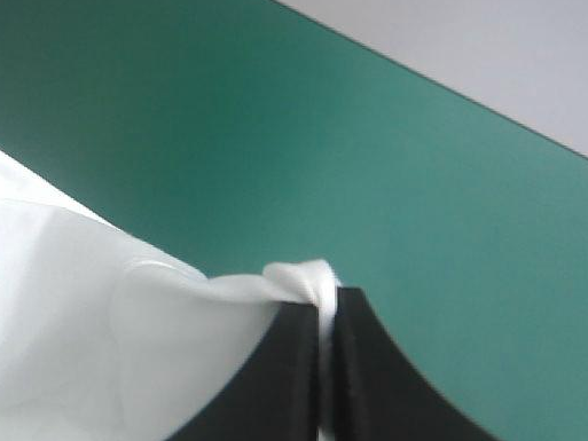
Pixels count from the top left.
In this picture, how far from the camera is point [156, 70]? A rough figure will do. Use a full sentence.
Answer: The distance from the camera to point [156, 70] is 39 cm.
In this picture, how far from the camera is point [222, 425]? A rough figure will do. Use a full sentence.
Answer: The distance from the camera to point [222, 425] is 7 cm.
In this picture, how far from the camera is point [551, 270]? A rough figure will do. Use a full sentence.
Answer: The distance from the camera to point [551, 270] is 35 cm.
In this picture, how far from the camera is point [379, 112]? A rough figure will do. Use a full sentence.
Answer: The distance from the camera to point [379, 112] is 39 cm.
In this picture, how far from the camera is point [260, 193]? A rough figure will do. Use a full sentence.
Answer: The distance from the camera to point [260, 193] is 35 cm.
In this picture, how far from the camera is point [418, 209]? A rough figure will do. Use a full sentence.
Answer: The distance from the camera to point [418, 209] is 36 cm.
